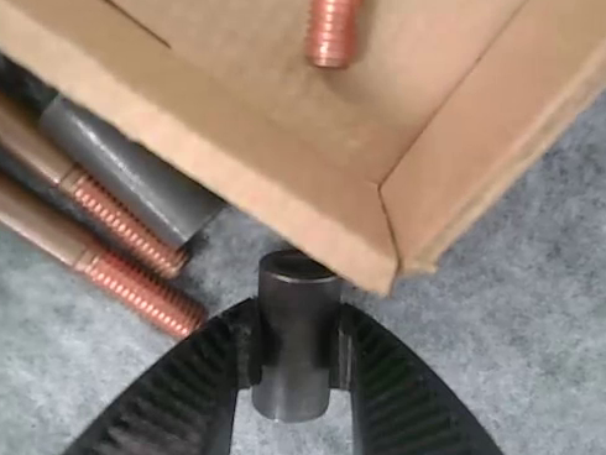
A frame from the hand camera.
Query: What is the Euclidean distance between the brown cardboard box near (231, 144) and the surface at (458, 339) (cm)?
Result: 8.3
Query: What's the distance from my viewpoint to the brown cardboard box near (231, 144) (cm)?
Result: 8.4
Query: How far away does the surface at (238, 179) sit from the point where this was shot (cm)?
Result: 8.0
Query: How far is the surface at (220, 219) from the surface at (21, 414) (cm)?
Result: 7.3
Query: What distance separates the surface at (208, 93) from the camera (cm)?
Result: 10.2
